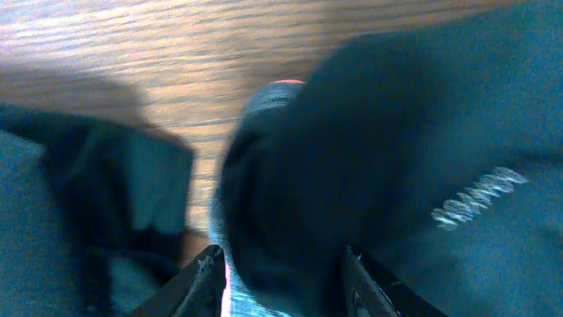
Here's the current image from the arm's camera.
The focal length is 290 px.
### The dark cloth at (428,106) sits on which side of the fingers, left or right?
right

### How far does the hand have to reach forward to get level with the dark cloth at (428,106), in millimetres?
approx. 60 millimeters

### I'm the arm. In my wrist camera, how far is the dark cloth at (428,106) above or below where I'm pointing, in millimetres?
up by 35 millimeters

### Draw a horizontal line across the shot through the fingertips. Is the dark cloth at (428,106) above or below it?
above

